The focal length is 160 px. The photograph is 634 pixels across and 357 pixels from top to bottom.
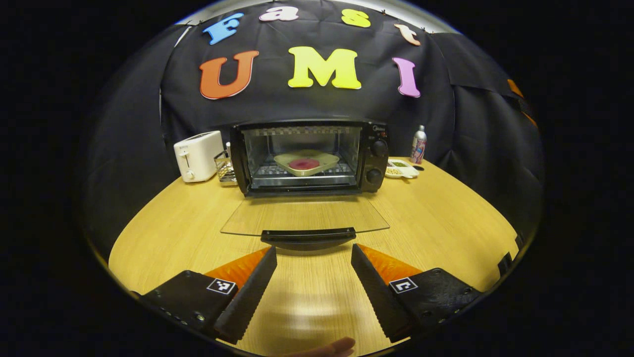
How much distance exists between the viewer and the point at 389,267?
0.304 feet

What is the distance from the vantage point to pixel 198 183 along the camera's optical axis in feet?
1.351

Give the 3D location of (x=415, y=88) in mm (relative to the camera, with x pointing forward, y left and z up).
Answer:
(532, -497, 530)

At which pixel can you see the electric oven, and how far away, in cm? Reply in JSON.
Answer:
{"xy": [375, 162], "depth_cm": 30.8}

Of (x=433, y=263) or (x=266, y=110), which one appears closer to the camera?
(x=433, y=263)

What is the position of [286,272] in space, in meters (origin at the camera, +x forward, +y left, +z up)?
(0.185, 0.040, -0.144)

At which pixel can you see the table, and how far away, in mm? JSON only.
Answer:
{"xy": [446, 218], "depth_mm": 256}

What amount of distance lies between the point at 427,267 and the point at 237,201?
41.2cm

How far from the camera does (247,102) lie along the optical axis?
544mm

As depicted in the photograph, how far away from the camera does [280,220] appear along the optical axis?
0.947 feet

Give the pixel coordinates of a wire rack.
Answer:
[225, 167]

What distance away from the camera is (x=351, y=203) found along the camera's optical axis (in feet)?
1.109

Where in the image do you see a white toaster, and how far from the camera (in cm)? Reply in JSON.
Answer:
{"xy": [197, 156], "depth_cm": 37.1}

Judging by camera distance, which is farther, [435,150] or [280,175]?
[435,150]

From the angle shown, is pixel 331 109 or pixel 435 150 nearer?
pixel 331 109

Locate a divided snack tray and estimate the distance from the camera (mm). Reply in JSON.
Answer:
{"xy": [402, 168], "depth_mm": 467}

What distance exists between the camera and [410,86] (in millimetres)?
532

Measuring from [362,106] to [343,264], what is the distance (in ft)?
2.175

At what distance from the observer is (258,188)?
0.339 m

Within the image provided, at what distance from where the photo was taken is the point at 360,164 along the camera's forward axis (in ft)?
1.047

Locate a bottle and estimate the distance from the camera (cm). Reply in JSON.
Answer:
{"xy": [418, 145], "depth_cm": 50.4}

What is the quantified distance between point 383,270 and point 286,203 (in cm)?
27.7

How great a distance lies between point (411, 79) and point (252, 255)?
92.9cm
